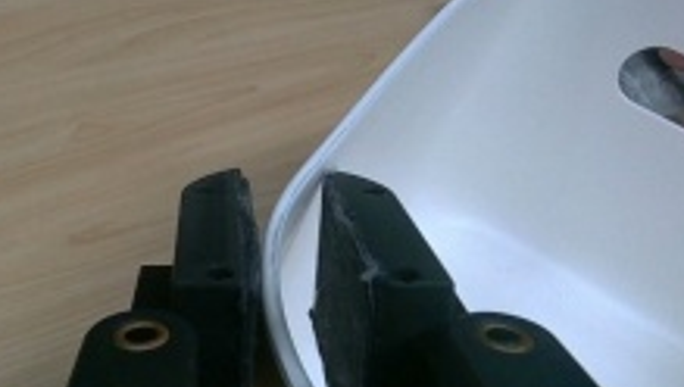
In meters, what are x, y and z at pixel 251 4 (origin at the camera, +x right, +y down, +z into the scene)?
(-0.060, -0.122, 0.438)

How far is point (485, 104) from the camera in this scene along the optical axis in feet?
0.93

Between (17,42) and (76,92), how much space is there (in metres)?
0.05

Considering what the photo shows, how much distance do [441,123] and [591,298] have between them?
9.7 centimetres

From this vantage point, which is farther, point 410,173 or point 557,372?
point 410,173

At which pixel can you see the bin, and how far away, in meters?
(557, 195), 0.299 meters

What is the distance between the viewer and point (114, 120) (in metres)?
0.32

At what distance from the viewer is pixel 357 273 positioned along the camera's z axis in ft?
0.28

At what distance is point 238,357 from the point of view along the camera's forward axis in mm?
79

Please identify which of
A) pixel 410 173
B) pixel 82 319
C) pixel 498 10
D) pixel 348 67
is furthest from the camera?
pixel 348 67

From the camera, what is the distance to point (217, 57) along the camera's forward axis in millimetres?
383

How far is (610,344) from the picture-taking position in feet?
0.94

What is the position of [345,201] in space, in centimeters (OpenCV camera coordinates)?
(0.0, 0.1, 10.0)

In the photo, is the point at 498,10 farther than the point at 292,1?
No

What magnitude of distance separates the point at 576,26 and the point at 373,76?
162 mm

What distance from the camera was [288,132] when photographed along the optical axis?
354 mm

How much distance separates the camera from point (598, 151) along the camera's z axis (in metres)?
0.29

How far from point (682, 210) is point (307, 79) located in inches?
7.79
